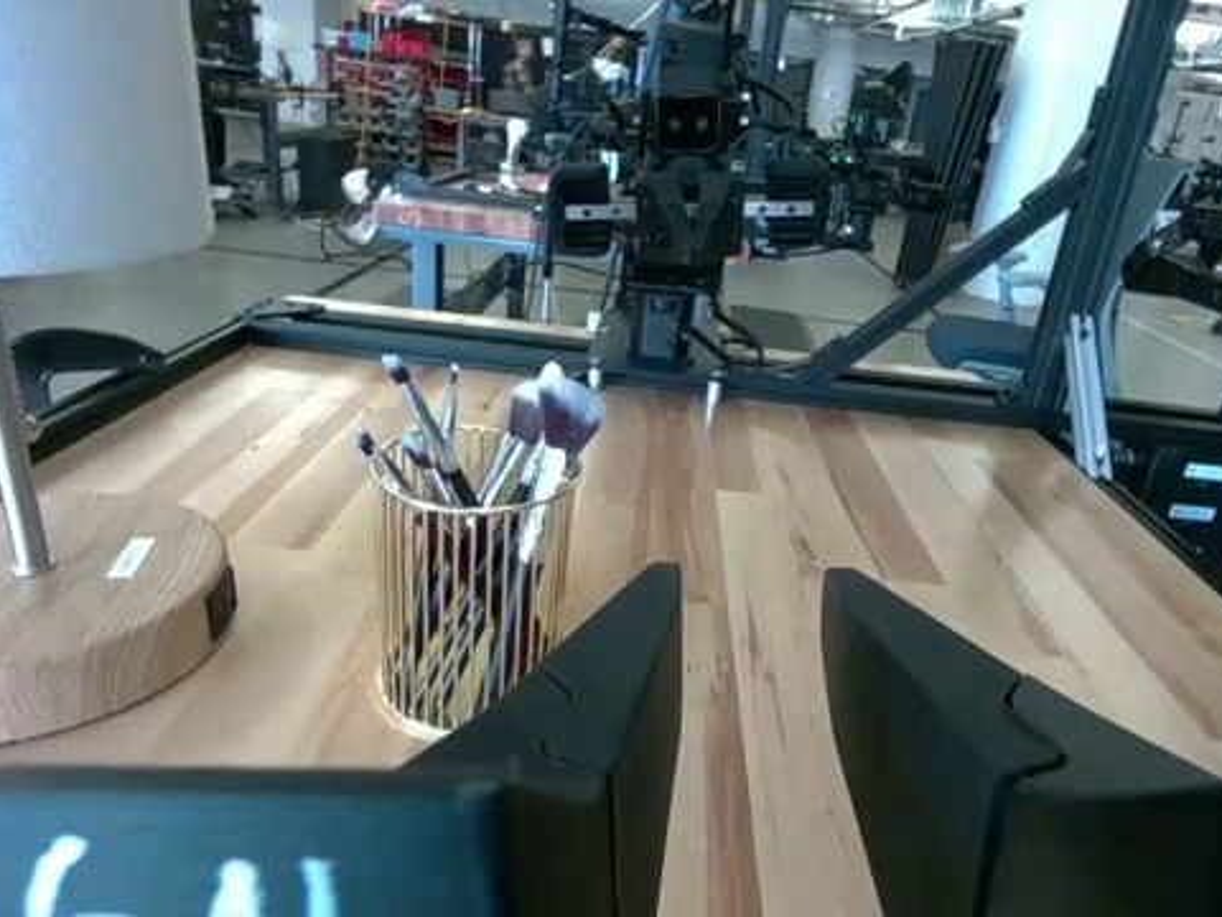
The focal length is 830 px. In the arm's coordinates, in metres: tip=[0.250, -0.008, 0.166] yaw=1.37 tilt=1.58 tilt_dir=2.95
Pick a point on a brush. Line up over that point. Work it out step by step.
Brush: at (441, 449)
Spot straight below the gripper: below the image
Gap right in the image: about -0.099 m
Gap up in the image: about 0.190 m
Image right, in the arm's axes = (cos(yaw), sin(yaw)) = (cos(1.37), sin(1.37)) = (0.199, 0.980)
Image up, in the arm's axes = (-sin(yaw), cos(yaw)) = (-0.980, 0.199)
Move = gap right * image right + gap up * image up = -0.099 * (0.199, 0.980) + 0.190 * (-0.980, 0.199) = (-0.206, -0.059) m
New position = tip + move = (0.250, -0.008) + (-0.206, -0.059) = (0.044, -0.067) m
Distance to move = sqrt((-0.206)^2 + (-0.059)^2) = 0.214 m
Lined up before the move (within 0.02 m)? 0.214 >= 0.02, so no
